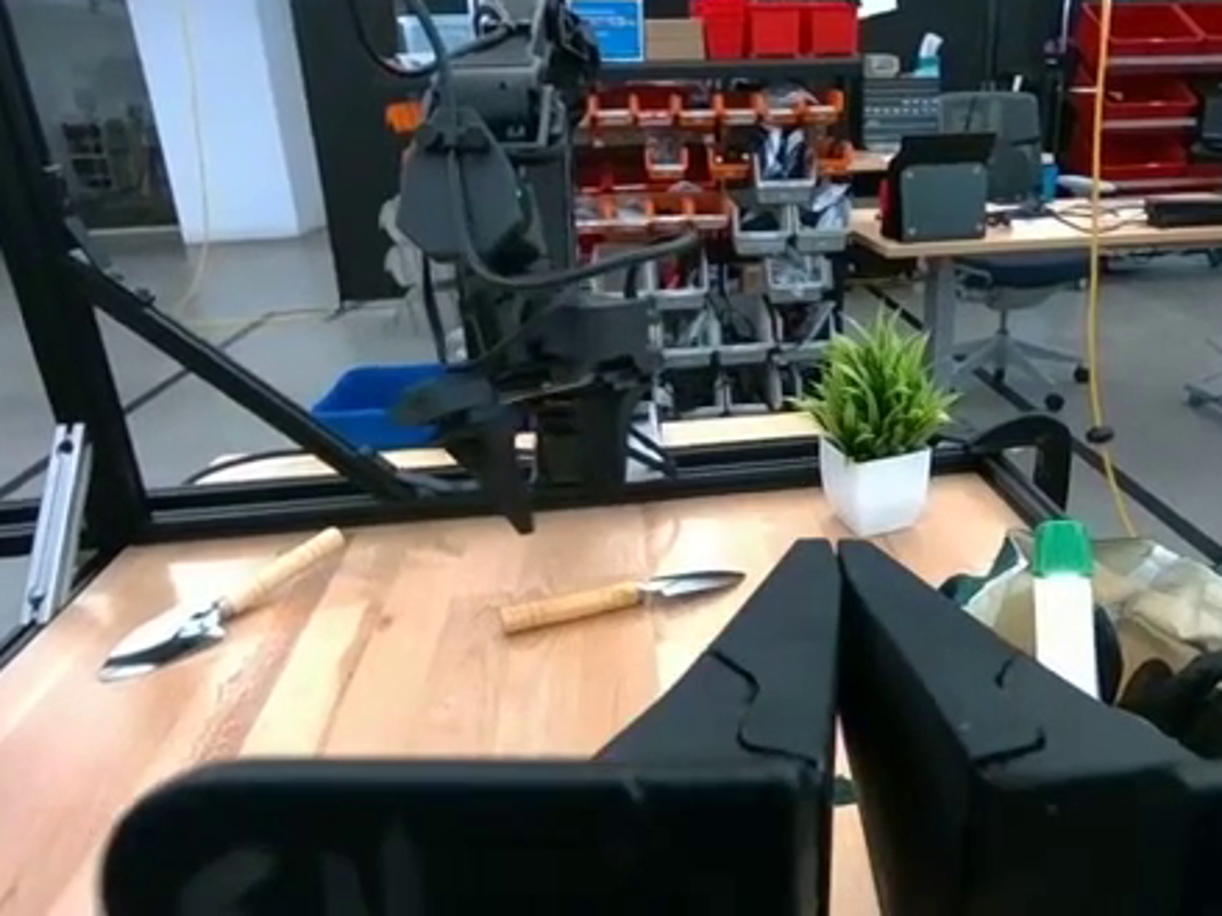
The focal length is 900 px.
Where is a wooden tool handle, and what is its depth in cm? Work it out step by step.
Pixel: (299, 558)
Edge pixels: (227, 609), (341, 533)
Size in pixels = √((341 - 227)² + (609 - 533)²) = 137 px
Physical size ≈ 9.8 cm
Distance = focal length × physical size / size in pixels = 900 × 9.8 / 137 = 64.4 cm
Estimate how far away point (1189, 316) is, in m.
4.515
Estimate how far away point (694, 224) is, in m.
2.328
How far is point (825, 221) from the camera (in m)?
2.340
